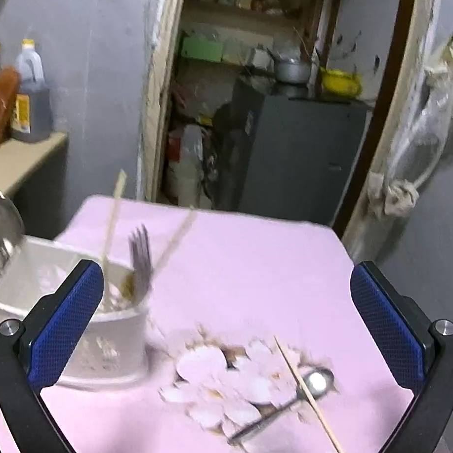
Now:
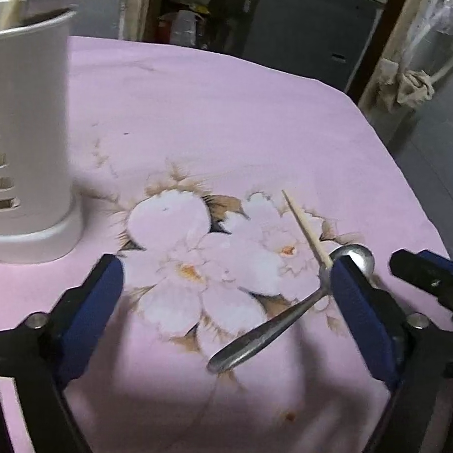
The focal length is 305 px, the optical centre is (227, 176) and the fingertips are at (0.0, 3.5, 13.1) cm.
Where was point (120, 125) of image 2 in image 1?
[162, 296]
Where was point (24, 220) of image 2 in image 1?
[121, 372]
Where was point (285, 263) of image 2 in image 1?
[273, 383]
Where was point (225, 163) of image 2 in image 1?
[234, 321]
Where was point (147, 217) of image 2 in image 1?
[188, 363]
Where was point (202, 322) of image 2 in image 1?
[224, 419]
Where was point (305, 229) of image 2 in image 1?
[288, 361]
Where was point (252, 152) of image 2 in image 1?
[253, 309]
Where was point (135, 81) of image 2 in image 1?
[168, 255]
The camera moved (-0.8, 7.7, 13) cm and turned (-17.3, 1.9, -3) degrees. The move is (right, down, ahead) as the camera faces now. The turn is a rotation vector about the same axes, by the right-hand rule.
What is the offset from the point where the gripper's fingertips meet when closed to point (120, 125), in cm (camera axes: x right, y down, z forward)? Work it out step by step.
Match in image 1: (162, 296)
Lens distortion: too large to triangulate
Depth by eye ≈ 24.3 cm
Right of the camera ≈ -9.0 cm
Down from the camera ≈ -4.3 cm
Offset = (right, down, depth) - fingertips = (-9.0, -4.3, 24.3) - (0.0, 3.5, 13.1) = (-9.0, -7.8, 11.2) cm
Is that point where the fingertips would close? no
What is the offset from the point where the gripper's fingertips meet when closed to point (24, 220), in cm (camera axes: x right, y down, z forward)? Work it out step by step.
Match in image 1: (121, 372)
Lens distortion: large, but it has little effect on this depth
Without the rotation = (121, 372) rotated by (17.3, -1.9, 3) degrees = (117, 257)
Parallax in x = 117 - 24 = 93 px
Pixels from centre = 117 - 227 = -110 px
Depth = (focal length * move right - pixels from centre * move ahead) / parallax = (305 * (-0.8) - (-110) * 13) / 93 = (-244 - (-1430)) / 93 = 1186 / 93 = 12.8 cm
Right of the camera ≈ -10.2 cm
Down from the camera ≈ 2.2 cm
Offset = (right, down, depth) - fingertips = (-10.2, 2.2, 12.8) - (0.0, 3.5, 13.1) = (-10.2, -1.3, -0.3) cm
Is that point where the fingertips would close? no
